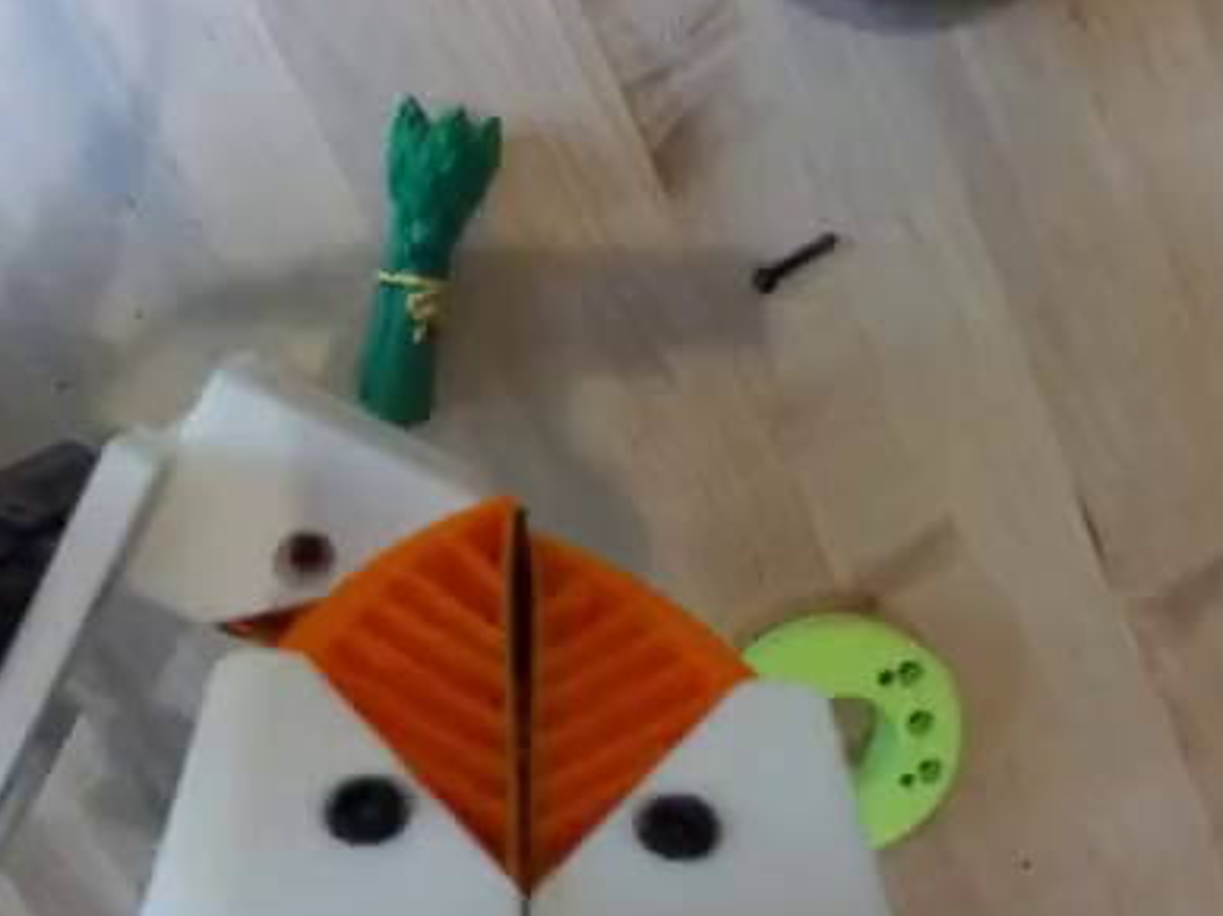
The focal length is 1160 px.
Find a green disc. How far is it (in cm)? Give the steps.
Pixel: (842, 655)
Edge pixels: (815, 618), (940, 801)
Apparent size = √((940 - 815)² + (801 - 618)²) = 222 px
Actual size ≈ 8.2 cm
Distance = focal length · actual size / apparent size = 1160 · 8.2 / 222 = 42.8 cm
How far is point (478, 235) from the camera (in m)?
0.38
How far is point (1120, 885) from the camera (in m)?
0.45
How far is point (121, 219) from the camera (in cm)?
36.8
